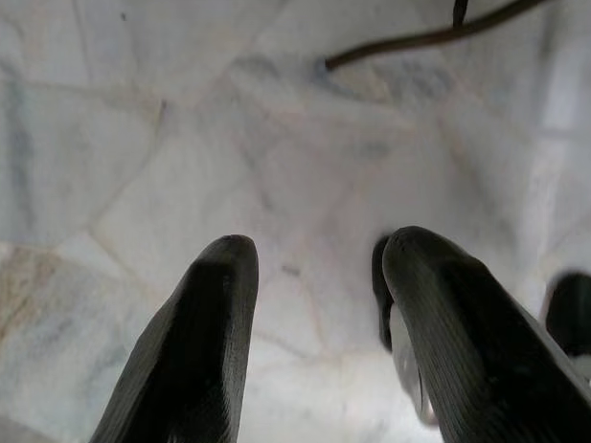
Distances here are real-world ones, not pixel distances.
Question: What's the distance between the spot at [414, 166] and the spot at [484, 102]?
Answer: approx. 16.6 cm

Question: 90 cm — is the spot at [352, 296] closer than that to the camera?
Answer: yes

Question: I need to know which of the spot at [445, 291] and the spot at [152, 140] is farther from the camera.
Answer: the spot at [152, 140]

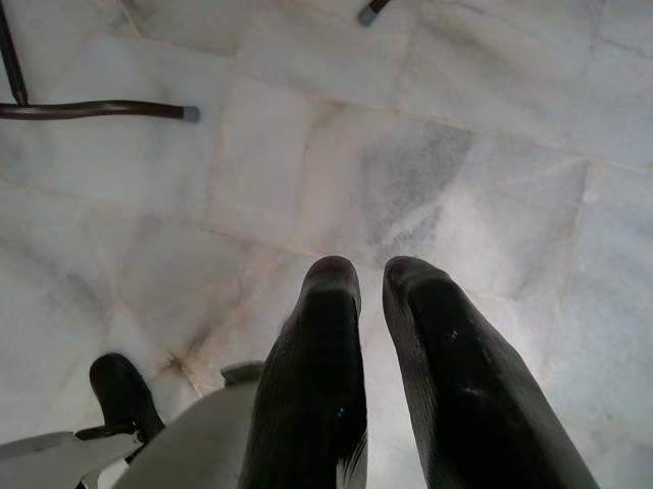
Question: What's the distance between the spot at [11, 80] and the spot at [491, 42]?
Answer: approx. 74.3 cm

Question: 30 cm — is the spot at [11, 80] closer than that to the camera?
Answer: no

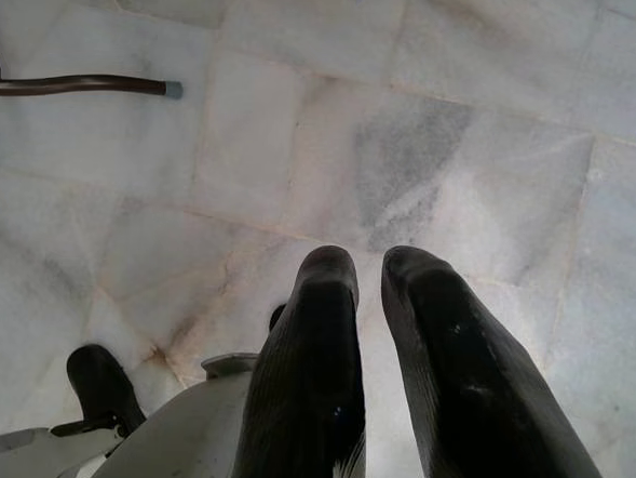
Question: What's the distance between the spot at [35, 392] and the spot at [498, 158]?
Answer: approx. 79.2 cm

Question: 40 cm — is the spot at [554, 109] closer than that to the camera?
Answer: no

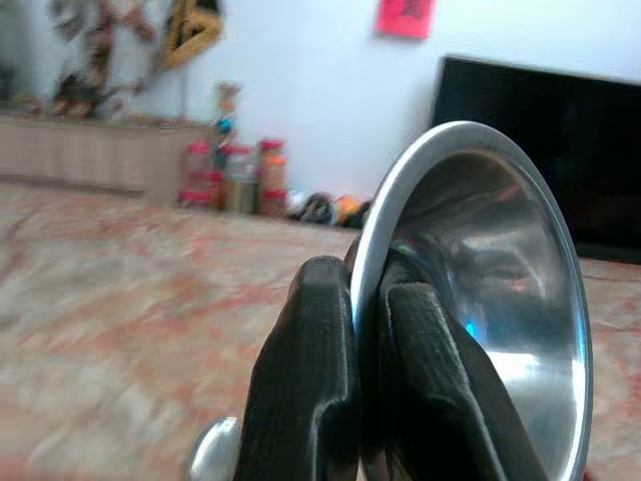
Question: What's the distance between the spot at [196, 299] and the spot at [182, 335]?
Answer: approx. 9.4 cm

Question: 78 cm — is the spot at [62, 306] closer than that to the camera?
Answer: yes

